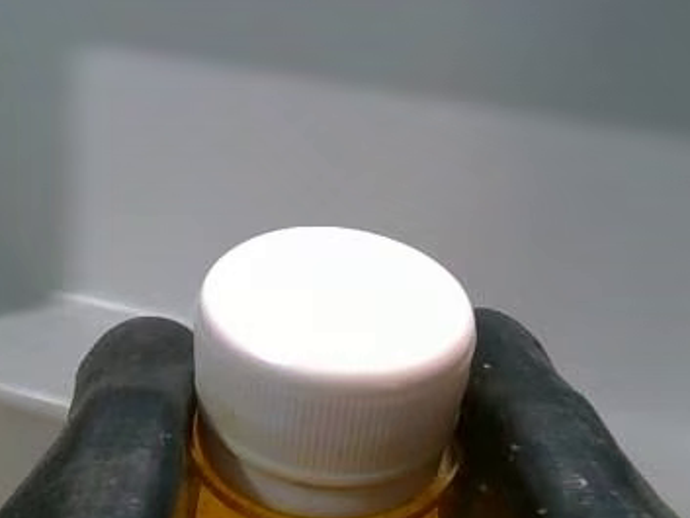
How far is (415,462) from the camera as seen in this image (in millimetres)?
73

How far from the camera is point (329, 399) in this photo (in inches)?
2.62

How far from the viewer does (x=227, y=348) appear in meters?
0.069

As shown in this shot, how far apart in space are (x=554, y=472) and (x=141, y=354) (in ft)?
0.132

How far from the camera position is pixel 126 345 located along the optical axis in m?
0.080

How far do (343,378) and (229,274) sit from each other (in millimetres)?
18

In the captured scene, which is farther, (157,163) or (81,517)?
(157,163)

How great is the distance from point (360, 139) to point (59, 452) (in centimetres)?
21.9

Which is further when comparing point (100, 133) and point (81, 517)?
point (100, 133)

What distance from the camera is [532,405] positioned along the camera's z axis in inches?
2.85

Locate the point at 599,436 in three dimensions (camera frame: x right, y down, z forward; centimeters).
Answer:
(2.2, 1.6, 7.1)

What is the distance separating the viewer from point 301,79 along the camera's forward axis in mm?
270

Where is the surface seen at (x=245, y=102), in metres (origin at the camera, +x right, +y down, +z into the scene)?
(-0.036, -0.054, 0.277)

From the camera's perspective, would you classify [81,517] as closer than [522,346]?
Yes

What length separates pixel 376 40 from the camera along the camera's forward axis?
25.9 centimetres

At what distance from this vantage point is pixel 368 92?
26.6 centimetres

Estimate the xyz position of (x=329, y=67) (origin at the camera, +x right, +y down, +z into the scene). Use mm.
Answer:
(-6, -63, 266)

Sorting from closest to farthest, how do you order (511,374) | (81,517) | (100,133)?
(81,517)
(511,374)
(100,133)

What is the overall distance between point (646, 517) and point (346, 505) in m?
0.025

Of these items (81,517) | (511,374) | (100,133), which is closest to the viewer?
(81,517)

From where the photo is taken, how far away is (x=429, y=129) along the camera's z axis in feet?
0.872

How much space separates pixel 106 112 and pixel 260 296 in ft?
0.736
